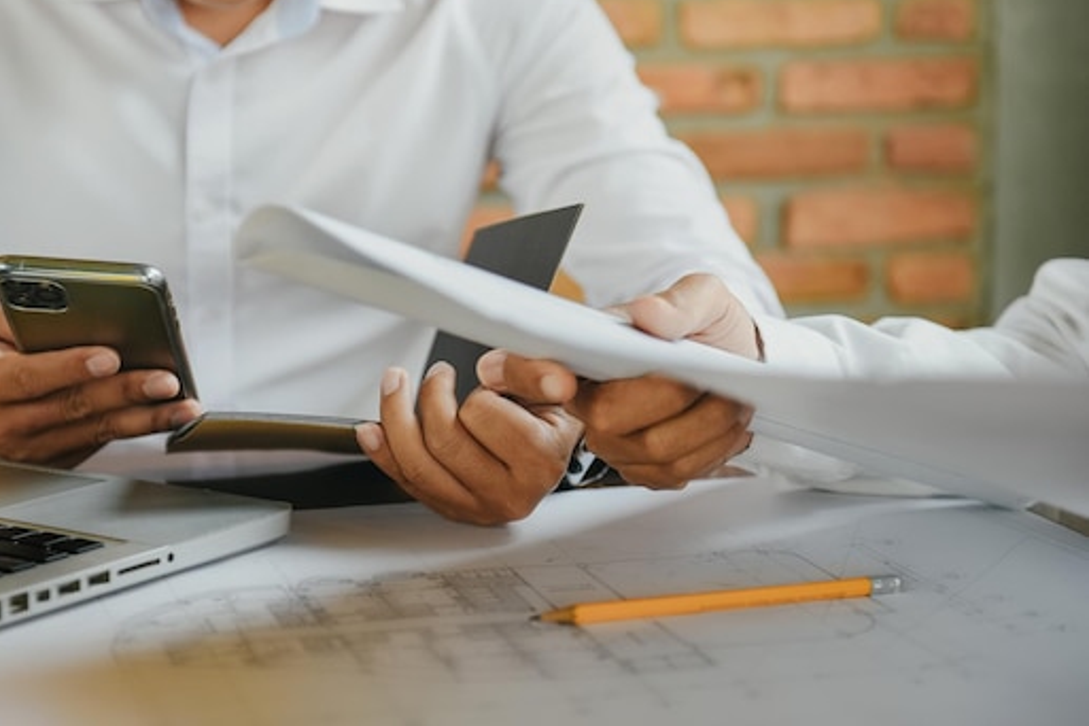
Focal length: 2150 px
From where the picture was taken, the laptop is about 102.1 centimeters away.
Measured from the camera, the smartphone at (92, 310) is 113.0 centimeters away.
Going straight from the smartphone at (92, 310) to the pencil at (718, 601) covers 37.3 centimeters.
